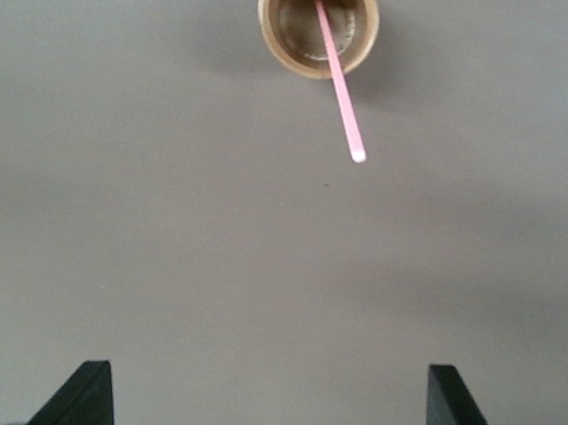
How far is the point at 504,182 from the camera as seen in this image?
0.50m

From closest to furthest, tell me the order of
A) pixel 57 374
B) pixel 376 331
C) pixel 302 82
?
pixel 302 82 < pixel 376 331 < pixel 57 374

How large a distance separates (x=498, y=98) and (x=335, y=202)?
17.9cm

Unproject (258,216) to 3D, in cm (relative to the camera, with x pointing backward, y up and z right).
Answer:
(-53.1, -0.4, -2.5)

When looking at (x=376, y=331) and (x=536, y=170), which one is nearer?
(x=536, y=170)

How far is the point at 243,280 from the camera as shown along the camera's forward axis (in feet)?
1.82

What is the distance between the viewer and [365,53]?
1.172 ft

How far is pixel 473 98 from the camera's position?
18.84 inches

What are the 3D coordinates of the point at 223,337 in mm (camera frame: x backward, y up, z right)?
(-575, -130, -63)

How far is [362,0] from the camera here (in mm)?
372

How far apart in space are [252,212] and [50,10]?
0.26 m

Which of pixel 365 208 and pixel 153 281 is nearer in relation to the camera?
pixel 365 208

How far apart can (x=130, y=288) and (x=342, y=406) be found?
10.19 inches

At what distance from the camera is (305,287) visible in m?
0.55

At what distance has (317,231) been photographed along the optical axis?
53.0 centimetres

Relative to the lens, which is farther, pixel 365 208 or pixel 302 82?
pixel 365 208

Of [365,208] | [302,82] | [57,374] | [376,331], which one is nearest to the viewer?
[302,82]

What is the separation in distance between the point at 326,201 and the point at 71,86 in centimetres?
26.5

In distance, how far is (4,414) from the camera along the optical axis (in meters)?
0.63

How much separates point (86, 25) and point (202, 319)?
0.31 m

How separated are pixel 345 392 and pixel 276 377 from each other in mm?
76

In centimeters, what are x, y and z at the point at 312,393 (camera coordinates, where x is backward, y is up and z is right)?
(-58.8, -19.5, 3.1)

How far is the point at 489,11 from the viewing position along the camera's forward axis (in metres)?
0.45
